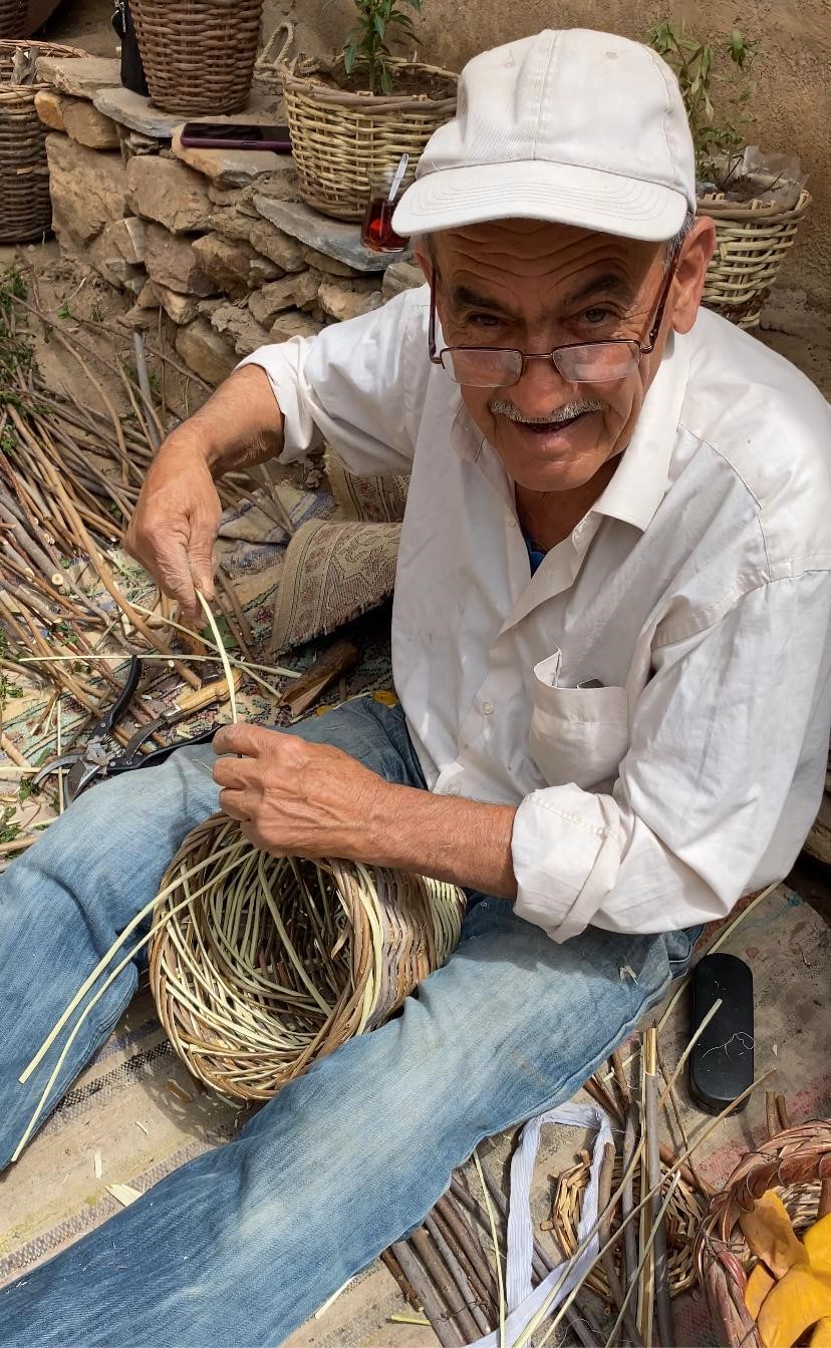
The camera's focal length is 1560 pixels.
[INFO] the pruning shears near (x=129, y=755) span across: 0.06 metres.
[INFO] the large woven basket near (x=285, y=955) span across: 0.24 metres.
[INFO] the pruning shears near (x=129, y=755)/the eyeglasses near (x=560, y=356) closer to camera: The eyeglasses.
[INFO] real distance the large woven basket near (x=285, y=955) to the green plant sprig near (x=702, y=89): 0.86 metres.
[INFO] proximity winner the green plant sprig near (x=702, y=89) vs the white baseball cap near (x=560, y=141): The white baseball cap.
